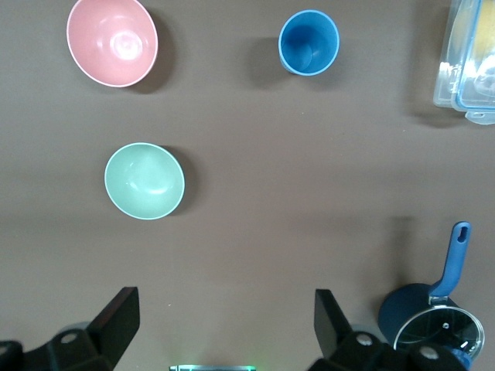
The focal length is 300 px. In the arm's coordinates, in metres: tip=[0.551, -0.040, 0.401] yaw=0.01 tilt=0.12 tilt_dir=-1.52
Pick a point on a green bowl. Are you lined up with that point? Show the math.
Green bowl: at (145, 183)
Where the gripper would land: (239, 174)
Offset right in the picture ≈ -0.157 m
Offset up in the picture ≈ -0.012 m
Picture right, in the arm's axes = (cos(yaw), sin(yaw)) = (cos(0.01), sin(0.01)) = (1.000, 0.010)
Picture up, in the arm's axes = (-sin(yaw), cos(yaw)) = (-0.010, 1.000)
Move = offset right · picture right + offset up · picture up = -0.157 · (1.000, 0.010) + (-0.012) · (-0.010, 1.000) = (-0.157, -0.014) m
New position = tip + move = (0.551, -0.040) + (-0.157, -0.014) = (0.394, -0.054) m
Distance to move = √((-0.157)² + (-0.014)²) = 0.158 m
Lined up (within 0.02 m)? 0.158 ≥ 0.02, so no
